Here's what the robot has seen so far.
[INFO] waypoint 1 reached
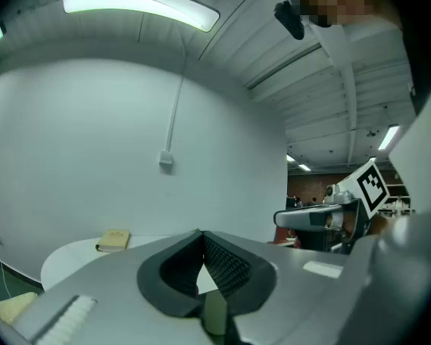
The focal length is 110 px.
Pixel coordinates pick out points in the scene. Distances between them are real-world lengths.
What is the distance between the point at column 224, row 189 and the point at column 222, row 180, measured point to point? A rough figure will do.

9cm

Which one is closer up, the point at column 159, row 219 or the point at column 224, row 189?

The point at column 159, row 219 is in front.

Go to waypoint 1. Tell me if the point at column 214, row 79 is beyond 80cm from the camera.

Yes

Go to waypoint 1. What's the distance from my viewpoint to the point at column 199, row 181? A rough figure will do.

Estimated at 93cm.

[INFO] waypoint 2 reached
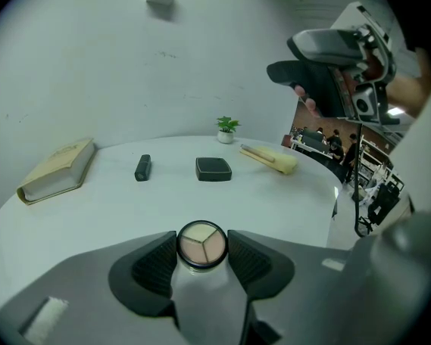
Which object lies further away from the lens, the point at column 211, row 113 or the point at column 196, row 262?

The point at column 211, row 113 is farther.

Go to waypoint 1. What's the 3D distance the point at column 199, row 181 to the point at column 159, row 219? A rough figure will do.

That's roughly 43cm.

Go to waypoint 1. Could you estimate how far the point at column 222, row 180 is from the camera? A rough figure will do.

Close to 107cm.

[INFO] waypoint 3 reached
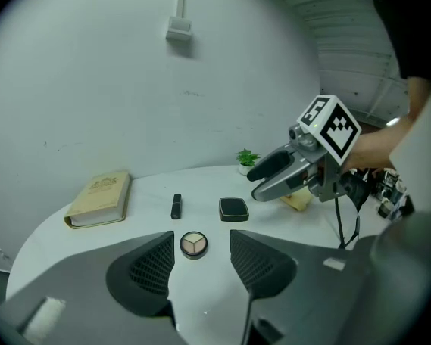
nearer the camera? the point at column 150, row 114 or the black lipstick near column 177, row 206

That would be the black lipstick near column 177, row 206.

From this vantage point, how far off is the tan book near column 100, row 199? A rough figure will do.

About 20cm from the camera.

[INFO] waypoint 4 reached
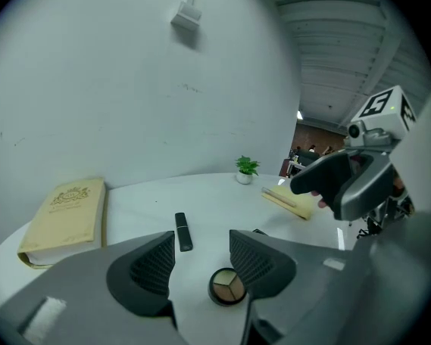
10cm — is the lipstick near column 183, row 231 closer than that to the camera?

No

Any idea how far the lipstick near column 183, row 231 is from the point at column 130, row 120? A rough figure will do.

About 31cm apart.

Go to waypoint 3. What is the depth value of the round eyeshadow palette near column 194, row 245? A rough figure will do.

It's about 17cm away.

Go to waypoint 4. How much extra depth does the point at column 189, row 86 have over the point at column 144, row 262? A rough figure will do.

28cm behind.

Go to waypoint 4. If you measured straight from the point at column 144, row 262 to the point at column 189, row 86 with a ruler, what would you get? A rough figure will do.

It comes to 44cm.

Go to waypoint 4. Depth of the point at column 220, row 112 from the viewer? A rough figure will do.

46cm, roughly.

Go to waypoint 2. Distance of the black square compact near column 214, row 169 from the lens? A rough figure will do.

The camera is 21cm from the black square compact near column 214, row 169.

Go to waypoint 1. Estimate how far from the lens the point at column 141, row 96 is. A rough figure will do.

Depth: 70cm.

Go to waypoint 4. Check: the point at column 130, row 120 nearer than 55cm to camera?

Yes

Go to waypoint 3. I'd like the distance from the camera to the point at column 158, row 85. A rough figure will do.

It's about 32cm away.

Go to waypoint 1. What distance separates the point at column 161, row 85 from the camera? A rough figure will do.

Looks like 79cm.

